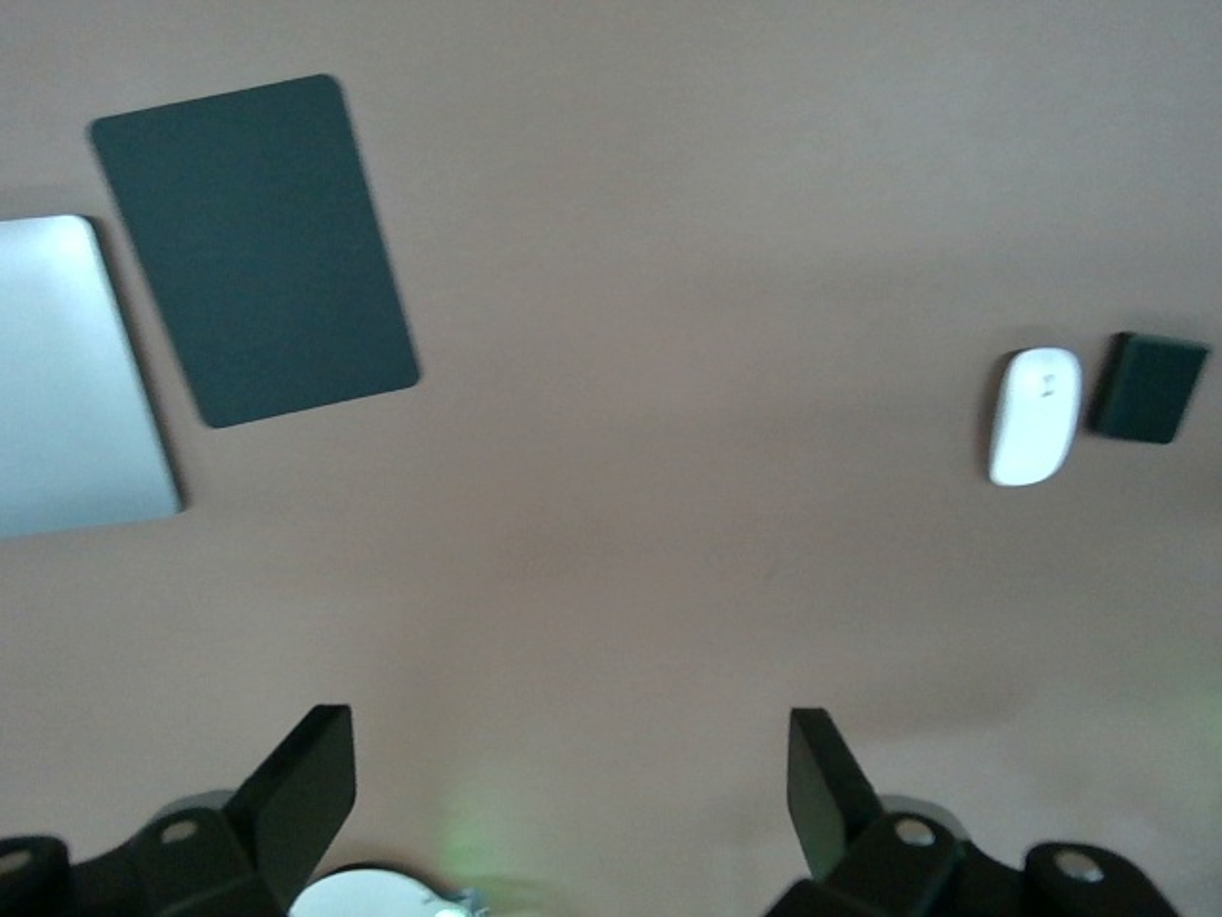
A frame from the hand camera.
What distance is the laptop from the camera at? roughly 505 millimetres
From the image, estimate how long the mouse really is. roughly 111 millimetres
